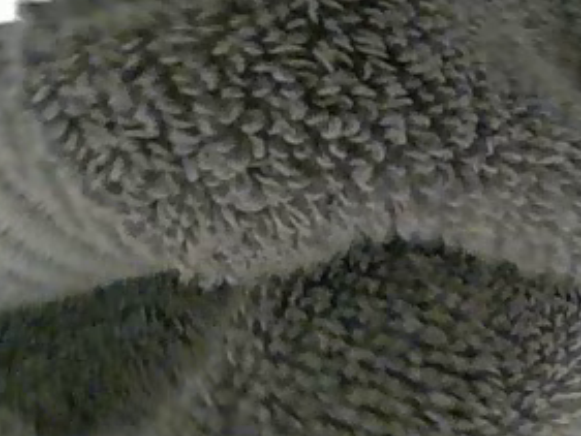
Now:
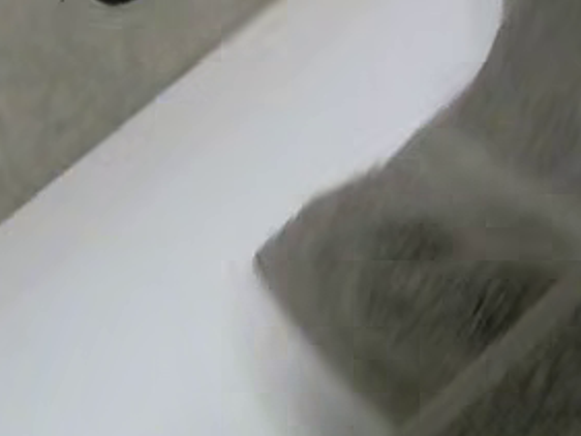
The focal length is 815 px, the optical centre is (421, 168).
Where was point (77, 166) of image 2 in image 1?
out of view
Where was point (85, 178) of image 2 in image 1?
out of view
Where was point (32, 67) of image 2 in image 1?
out of view
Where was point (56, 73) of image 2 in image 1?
out of view
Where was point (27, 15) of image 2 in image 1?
out of view
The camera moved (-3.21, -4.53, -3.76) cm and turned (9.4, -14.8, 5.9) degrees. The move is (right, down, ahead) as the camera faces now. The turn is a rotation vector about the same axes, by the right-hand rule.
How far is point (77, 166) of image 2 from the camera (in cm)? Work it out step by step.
Same point in image 1: out of view, so can't triangulate
Depth: about 60.8 cm
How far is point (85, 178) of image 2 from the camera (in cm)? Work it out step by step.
Same point in image 1: out of view, so can't triangulate
Depth: about 57.5 cm
